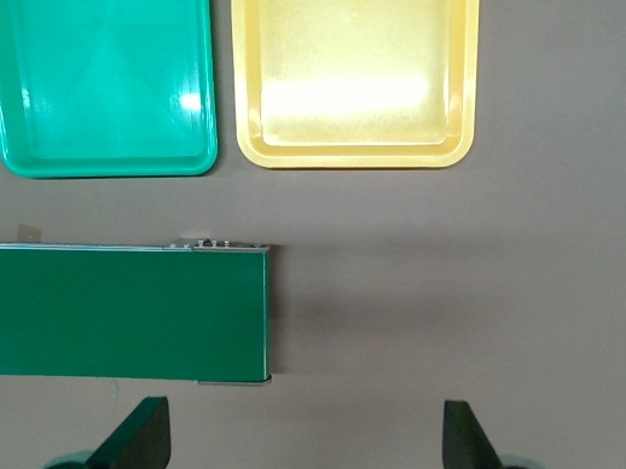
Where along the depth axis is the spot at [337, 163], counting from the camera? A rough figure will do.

21 in

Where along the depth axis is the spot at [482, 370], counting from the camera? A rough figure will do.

23 in

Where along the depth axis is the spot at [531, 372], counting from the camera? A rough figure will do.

23 in

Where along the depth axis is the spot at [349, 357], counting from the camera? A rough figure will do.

23 in

